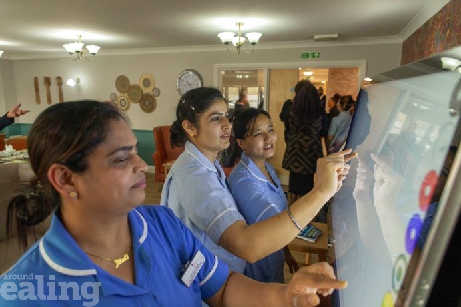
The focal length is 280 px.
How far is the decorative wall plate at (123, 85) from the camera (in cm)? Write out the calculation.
Opposite edges: (122, 75), (122, 93)
Actual size ≈ 38.3 cm
Size in pixels = 93 - 75 = 18 px
Distance from the camera = focal length × actual size / size in pixels = 280 × 38.3 / 18 = 595.8 cm
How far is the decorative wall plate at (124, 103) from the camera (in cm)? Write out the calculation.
Opposite edges: (123, 94), (123, 110)
Actual size ≈ 31.5 cm
Size in pixels = 110 - 94 = 16 px
Distance from the camera = focal length × actual size / size in pixels = 280 × 31.5 / 16 = 551.2 cm
